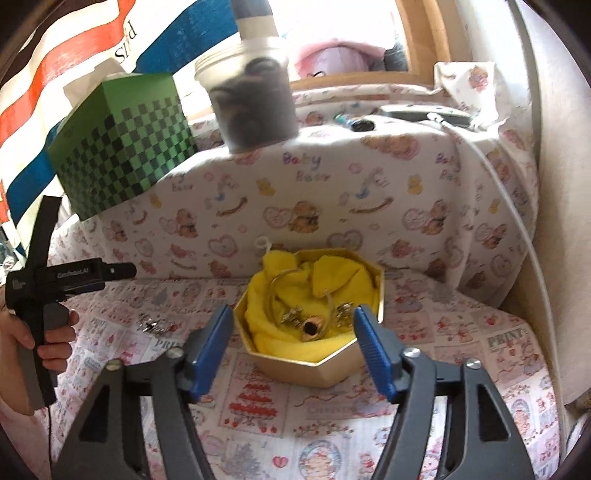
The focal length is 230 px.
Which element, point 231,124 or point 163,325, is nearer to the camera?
point 231,124

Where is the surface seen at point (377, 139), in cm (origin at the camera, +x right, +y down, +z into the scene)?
(6.5, -8.6, 15.4)

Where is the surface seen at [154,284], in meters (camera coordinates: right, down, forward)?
(-0.209, 0.054, 0.292)

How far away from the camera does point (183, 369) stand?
6.8 centimetres

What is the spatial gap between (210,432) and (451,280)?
0.882ft

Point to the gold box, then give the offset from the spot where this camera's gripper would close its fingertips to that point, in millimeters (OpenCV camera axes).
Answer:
[317, 366], offset (13, 32, -10)

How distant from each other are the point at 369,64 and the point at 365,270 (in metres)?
0.358

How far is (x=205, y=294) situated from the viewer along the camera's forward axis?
259 mm

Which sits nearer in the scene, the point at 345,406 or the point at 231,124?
the point at 345,406

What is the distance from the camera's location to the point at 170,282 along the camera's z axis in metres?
0.291

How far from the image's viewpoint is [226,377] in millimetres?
167

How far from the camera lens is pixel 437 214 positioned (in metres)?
0.185

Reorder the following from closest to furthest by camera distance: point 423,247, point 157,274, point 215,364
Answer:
point 215,364
point 423,247
point 157,274

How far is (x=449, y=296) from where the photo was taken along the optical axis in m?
0.193

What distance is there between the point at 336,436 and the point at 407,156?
0.215m

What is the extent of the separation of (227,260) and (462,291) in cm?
30.9

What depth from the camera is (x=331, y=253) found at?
213 mm

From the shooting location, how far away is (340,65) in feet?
0.844
